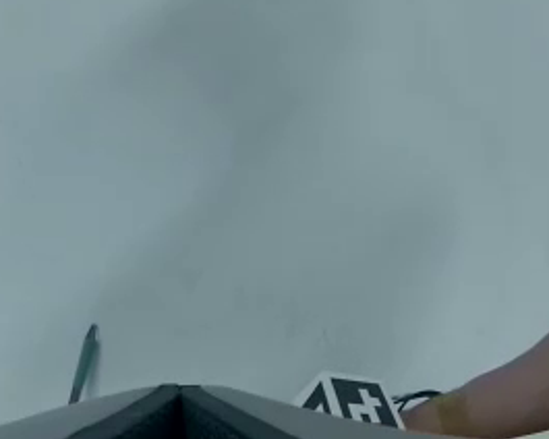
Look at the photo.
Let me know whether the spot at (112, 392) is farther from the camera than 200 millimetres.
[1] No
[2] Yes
2

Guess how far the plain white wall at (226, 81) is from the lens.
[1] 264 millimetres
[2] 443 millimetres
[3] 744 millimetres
2

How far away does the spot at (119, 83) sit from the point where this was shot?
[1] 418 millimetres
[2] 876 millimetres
1

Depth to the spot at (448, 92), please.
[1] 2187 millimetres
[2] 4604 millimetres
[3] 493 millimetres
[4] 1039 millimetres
3

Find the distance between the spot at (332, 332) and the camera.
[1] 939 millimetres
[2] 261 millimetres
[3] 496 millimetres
3

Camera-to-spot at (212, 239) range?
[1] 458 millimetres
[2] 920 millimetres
1

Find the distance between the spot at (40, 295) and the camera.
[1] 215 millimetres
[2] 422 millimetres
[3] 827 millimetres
2

